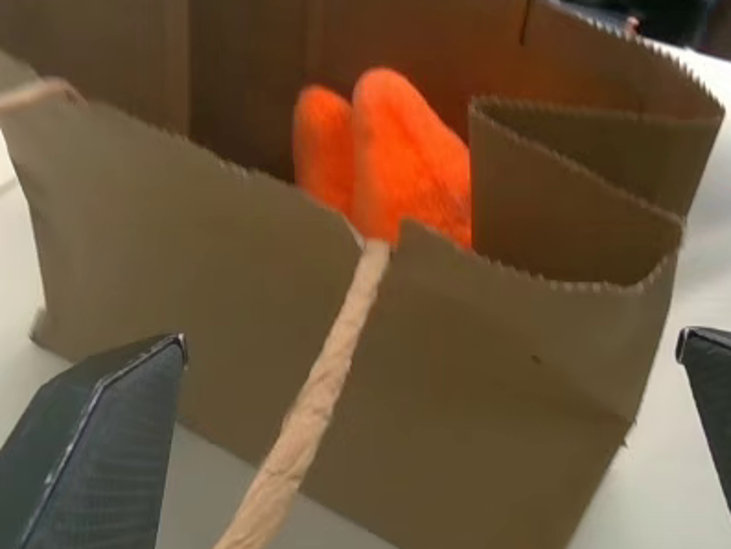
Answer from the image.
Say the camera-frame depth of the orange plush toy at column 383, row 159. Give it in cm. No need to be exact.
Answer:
23 centimetres
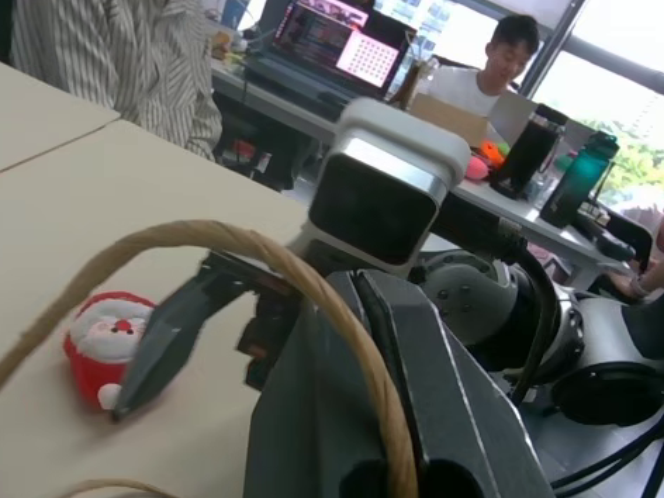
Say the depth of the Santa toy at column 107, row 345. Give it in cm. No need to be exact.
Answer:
29 centimetres
